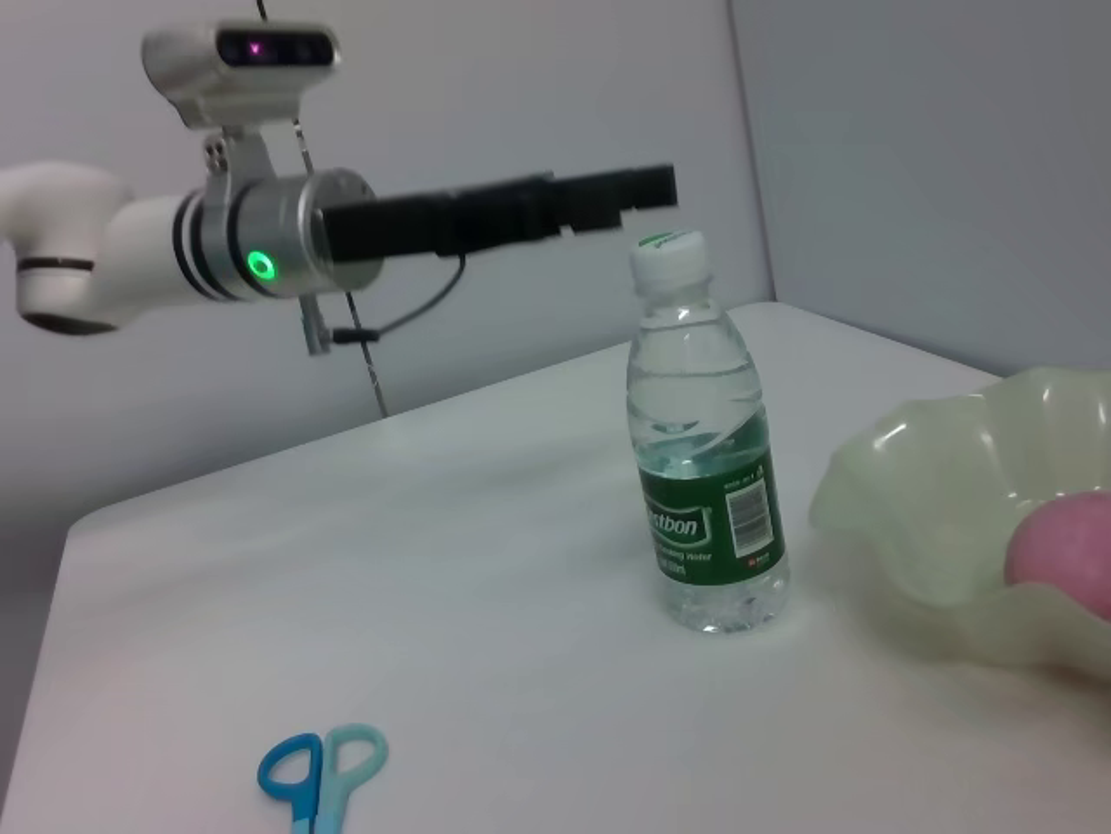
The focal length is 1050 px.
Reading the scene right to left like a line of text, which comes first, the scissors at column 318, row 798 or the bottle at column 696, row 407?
the bottle

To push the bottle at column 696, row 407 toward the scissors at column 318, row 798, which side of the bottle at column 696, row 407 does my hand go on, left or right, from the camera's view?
right

